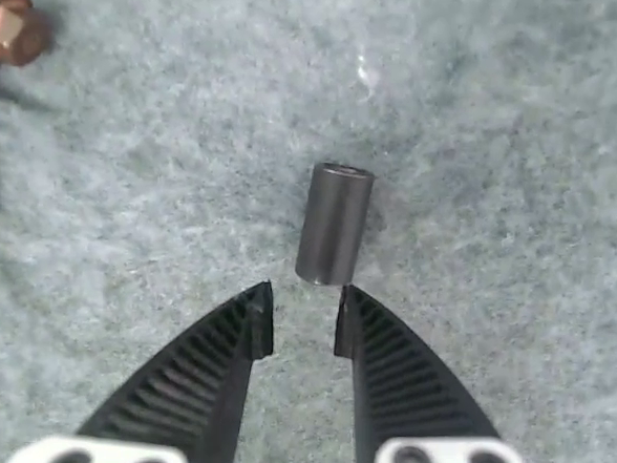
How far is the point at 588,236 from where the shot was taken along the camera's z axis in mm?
151

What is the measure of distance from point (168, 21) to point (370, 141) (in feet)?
0.22

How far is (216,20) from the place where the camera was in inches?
5.11

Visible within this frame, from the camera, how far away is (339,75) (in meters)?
0.14

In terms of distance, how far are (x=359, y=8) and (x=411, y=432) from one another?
0.11m

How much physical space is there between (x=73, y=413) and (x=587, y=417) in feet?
0.59

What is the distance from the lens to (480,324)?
0.523 feet

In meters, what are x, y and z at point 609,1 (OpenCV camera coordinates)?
(0.083, -0.064, 0.131)

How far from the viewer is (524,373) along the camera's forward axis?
16.5 centimetres

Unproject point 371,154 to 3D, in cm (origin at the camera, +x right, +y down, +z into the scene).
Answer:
(1.9, -2.3, 14.2)

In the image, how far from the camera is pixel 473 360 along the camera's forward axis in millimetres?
163

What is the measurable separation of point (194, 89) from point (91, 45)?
0.098 ft

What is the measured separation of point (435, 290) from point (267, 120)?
0.08 meters

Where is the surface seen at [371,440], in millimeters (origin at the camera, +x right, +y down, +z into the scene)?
(10, 34, 80)

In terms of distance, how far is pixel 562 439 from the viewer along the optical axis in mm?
173

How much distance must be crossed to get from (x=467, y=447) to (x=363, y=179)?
0.07m

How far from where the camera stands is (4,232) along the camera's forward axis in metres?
0.14

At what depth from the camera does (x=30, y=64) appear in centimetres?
13.1
